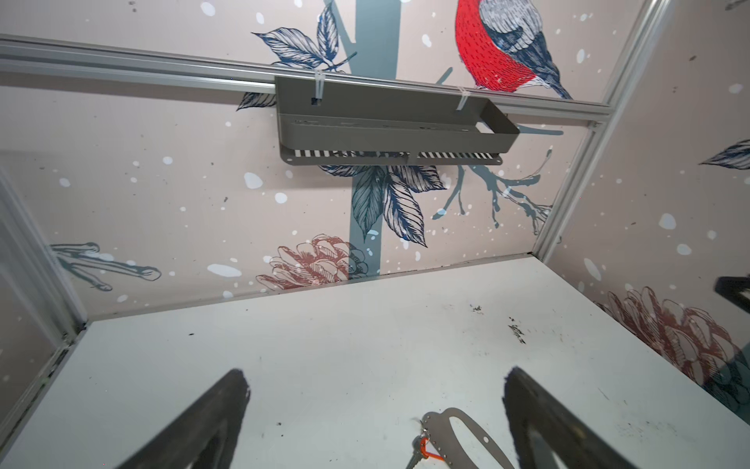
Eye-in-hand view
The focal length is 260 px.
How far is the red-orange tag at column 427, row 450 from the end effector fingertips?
15.4 inches.

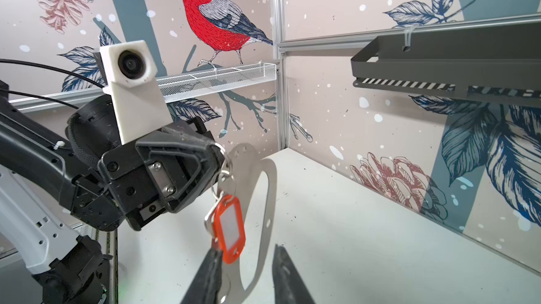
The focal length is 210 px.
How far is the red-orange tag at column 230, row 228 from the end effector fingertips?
1.5 inches.

